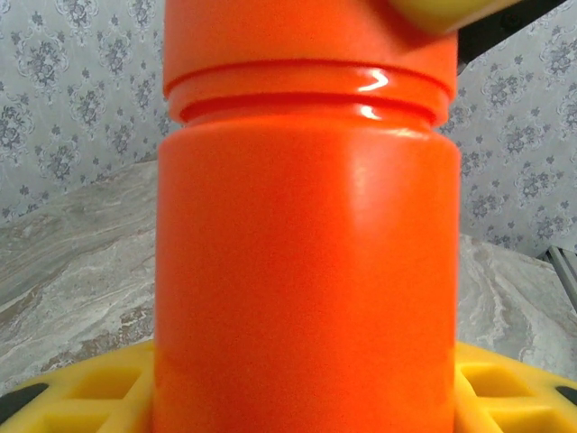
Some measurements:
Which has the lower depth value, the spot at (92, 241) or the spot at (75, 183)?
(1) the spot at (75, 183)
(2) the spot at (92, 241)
(2) the spot at (92, 241)
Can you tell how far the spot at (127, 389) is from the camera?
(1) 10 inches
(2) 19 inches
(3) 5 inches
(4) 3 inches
(4) 3 inches
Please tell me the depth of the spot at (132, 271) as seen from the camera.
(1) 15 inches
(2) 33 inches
(1) 15 inches
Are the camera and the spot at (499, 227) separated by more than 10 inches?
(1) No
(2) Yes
(2) Yes
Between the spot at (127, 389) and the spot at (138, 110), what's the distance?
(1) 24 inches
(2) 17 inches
(1) 24 inches
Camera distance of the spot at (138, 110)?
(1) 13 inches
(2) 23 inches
(2) 23 inches
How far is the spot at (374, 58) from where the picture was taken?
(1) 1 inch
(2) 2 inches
(2) 2 inches
